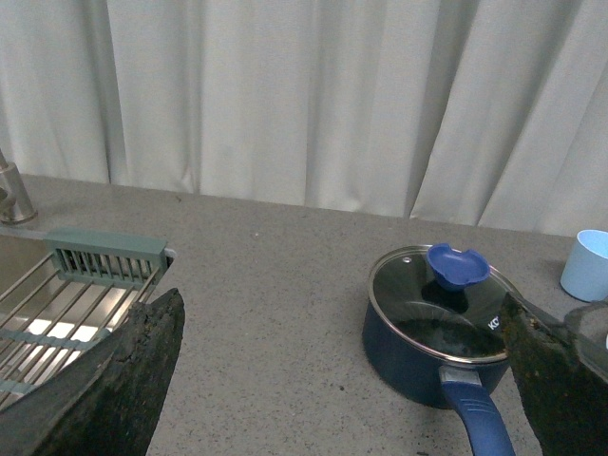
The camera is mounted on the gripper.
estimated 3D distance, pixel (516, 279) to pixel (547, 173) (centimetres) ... 19.0
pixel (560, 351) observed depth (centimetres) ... 7.7
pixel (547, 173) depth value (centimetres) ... 61.8
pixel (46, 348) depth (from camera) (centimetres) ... 49.5
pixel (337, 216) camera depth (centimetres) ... 69.9
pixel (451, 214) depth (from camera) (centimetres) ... 69.8
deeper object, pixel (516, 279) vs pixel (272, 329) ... pixel (516, 279)
